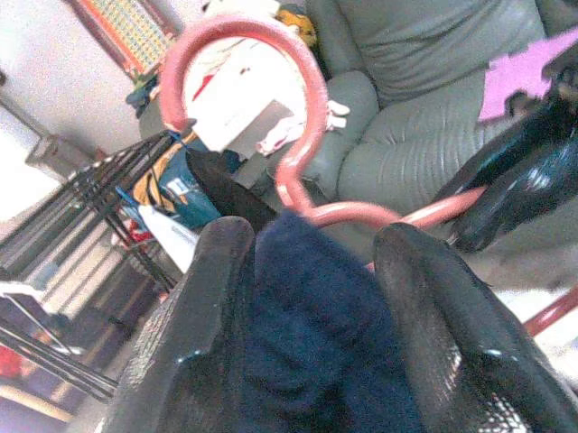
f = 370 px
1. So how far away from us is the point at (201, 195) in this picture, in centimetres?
126.3 cm
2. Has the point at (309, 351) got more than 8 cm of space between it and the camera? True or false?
true
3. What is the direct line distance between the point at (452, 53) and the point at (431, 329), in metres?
1.195 m
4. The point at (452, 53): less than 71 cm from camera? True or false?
false
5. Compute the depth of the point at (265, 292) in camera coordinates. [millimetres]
108 mm
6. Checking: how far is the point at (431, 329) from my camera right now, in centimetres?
6.7 cm
